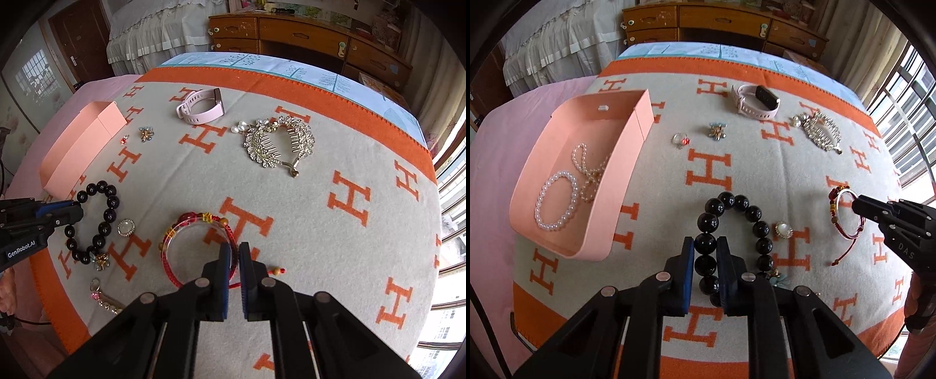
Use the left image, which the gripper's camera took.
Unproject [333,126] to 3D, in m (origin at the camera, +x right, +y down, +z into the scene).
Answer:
(0.126, -0.093, 0.185)

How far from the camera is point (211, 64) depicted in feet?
1.001

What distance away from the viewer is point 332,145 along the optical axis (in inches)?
6.78

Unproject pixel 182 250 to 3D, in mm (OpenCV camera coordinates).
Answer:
(-43, 41, 140)

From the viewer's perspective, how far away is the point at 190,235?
0.476 ft

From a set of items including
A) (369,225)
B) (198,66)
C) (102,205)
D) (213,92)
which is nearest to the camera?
(369,225)

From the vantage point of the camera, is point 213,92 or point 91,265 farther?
point 213,92

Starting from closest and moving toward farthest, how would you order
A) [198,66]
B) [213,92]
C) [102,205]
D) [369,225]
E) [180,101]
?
[369,225]
[102,205]
[213,92]
[180,101]
[198,66]

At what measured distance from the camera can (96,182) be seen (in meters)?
0.188

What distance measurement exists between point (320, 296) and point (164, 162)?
187 mm

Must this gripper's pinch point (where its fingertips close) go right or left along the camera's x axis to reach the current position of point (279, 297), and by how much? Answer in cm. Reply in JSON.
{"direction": "right", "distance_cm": 1.8}

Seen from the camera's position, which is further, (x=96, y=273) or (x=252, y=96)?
(x=252, y=96)

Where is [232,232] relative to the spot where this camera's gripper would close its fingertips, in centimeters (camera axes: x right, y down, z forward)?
(-0.2, -1.1, 1.4)

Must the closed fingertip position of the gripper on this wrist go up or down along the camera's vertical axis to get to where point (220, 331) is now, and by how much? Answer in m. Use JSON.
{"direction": "down", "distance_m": 0.062}

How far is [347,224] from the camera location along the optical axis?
0.134m

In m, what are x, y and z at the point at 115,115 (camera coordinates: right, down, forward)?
(-0.186, -0.134, 0.213)

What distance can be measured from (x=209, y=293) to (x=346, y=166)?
0.175 metres

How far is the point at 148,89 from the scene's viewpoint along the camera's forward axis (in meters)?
0.285

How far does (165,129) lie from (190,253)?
0.544 ft

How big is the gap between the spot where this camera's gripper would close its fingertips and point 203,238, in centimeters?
3.0

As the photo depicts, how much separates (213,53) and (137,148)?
0.364 m

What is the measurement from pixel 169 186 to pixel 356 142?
22.2cm

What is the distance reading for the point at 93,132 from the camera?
19.0 centimetres

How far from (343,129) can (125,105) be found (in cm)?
38.1

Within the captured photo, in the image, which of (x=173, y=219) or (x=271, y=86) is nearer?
(x=173, y=219)

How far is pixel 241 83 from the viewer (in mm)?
244

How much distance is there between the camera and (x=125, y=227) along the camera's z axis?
15.2 centimetres
